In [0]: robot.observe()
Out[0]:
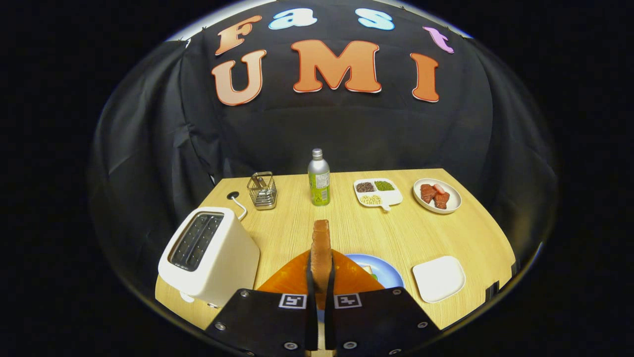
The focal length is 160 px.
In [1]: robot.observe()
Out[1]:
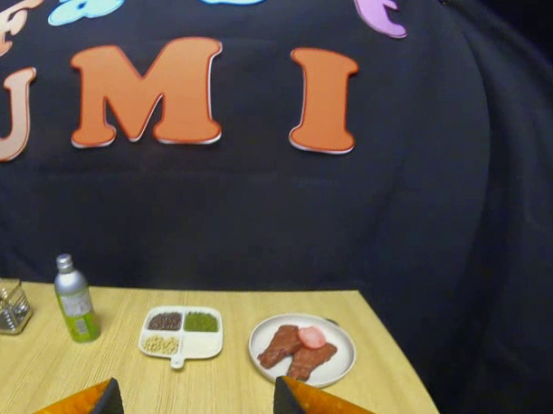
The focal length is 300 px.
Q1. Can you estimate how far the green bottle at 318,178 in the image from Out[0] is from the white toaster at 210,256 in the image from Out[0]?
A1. I'd say 34.2 cm.

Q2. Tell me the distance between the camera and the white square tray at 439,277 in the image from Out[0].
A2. I'd estimate 23.5 cm.

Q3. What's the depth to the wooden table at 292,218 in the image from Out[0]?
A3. The depth is 46.1 cm.

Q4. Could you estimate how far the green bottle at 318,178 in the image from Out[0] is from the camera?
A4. 44.5 cm from the camera.

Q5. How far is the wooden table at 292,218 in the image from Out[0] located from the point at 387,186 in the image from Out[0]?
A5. Straight line: 35.7 cm.

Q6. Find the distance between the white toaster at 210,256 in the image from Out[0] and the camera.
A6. Around 16.6 cm.

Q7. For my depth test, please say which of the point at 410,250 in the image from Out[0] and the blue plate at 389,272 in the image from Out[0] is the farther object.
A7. Looks like the point at 410,250 in the image from Out[0].

